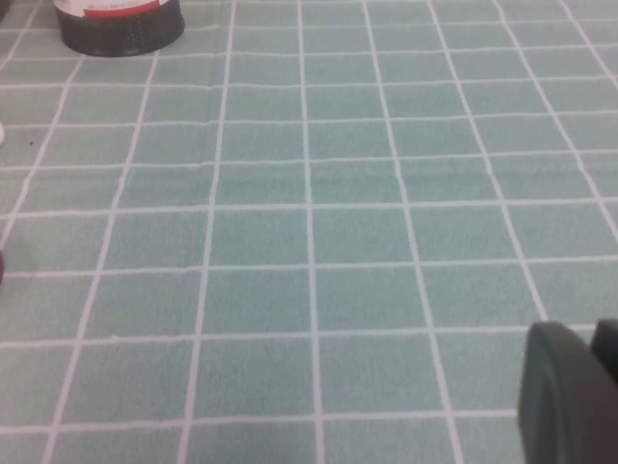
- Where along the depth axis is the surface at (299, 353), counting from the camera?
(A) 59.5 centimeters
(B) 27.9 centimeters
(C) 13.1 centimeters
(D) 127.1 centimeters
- B
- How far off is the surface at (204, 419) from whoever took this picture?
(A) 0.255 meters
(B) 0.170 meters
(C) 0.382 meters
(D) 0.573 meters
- A
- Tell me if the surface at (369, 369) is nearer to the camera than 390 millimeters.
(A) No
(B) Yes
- B
